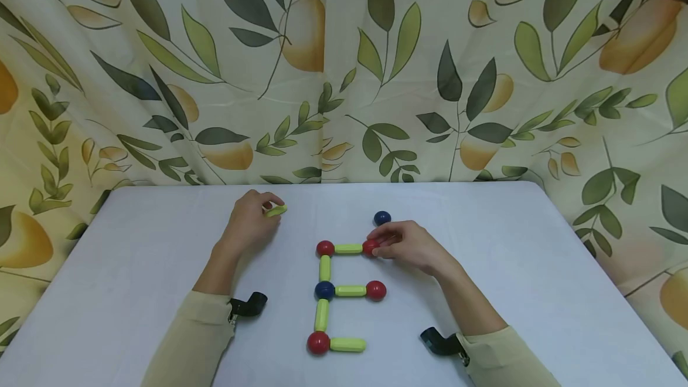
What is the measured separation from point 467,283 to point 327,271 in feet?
0.72

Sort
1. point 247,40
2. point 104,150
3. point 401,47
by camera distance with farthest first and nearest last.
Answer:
point 104,150
point 401,47
point 247,40

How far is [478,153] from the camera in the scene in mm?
605

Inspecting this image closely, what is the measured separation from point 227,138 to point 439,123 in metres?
0.41

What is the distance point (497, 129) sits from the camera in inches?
21.89

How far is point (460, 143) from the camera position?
1.987 ft

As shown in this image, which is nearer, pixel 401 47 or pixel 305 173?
pixel 401 47

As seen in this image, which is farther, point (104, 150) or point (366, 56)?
point (104, 150)

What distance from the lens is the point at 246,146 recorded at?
55.2cm

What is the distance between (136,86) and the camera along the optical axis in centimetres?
44.9

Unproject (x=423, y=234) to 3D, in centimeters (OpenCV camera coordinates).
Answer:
(12.6, 7.2, 46.2)

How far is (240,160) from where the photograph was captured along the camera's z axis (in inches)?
22.88

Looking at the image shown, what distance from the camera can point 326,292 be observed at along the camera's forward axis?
1.529 ft

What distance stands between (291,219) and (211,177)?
0.22 metres

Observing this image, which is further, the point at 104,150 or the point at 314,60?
the point at 104,150

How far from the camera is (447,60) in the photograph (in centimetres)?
44.3

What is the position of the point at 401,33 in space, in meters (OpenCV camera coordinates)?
(0.084, -0.261, 0.417)

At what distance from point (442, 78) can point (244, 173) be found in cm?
44.3

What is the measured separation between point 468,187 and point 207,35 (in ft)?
1.97

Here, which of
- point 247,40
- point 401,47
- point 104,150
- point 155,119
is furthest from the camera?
point 104,150

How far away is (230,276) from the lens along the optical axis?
1.374ft

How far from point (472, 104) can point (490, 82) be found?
46mm

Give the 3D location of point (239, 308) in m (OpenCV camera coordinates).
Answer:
(-0.161, 0.196, 0.422)
